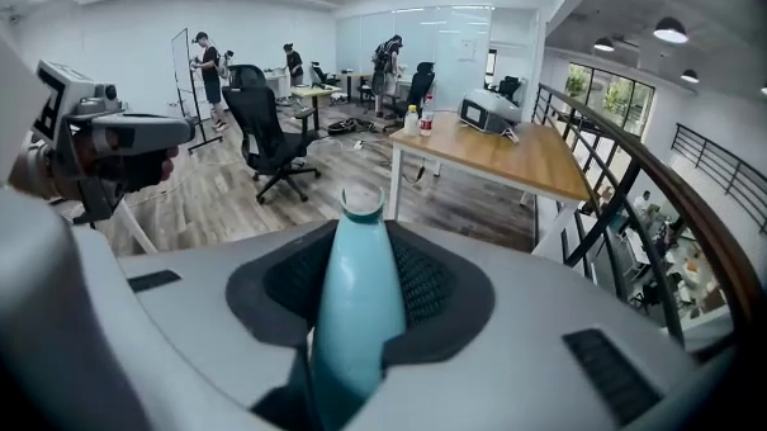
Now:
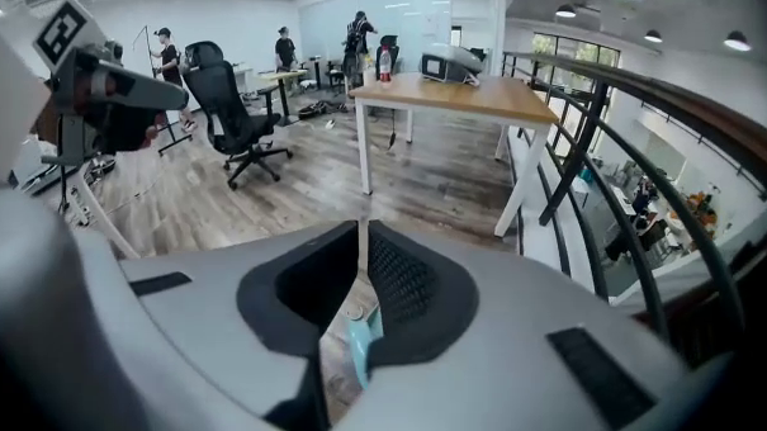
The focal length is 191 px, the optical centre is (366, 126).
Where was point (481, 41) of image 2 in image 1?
[516, 68]
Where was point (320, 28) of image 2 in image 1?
[355, 42]
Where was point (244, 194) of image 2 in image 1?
[271, 210]
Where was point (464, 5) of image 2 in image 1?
[502, 29]
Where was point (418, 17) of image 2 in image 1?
[456, 40]
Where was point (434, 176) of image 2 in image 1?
[458, 217]
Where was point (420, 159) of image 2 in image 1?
[446, 196]
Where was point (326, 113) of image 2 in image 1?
[355, 131]
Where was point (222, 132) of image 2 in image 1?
[257, 151]
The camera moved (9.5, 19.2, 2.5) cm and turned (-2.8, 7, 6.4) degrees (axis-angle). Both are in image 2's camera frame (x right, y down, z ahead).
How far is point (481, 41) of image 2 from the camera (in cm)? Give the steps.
Same point in image 1: (516, 68)
Lens distortion: too large to triangulate
Estimated depth ≈ 541.1 cm
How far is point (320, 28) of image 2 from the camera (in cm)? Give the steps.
Same point in image 1: (355, 42)
Lens distortion: too large to triangulate
Estimated depth ≈ 515.8 cm
